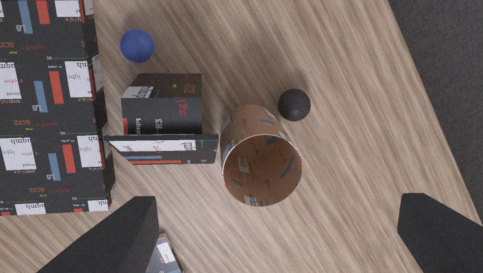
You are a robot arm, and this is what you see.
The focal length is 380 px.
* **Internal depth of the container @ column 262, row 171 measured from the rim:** 12.1 centimetres
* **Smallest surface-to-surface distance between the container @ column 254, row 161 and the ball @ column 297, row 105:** 0.7 centimetres
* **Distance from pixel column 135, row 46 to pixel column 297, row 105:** 20.3 centimetres
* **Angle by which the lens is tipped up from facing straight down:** 22°
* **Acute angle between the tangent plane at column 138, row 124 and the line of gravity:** 90°
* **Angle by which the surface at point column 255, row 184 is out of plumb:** 1°
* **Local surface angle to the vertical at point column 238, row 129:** 0°
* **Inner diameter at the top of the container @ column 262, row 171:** 8.5 centimetres
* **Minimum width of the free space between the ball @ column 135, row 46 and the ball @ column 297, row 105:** 16.5 centimetres
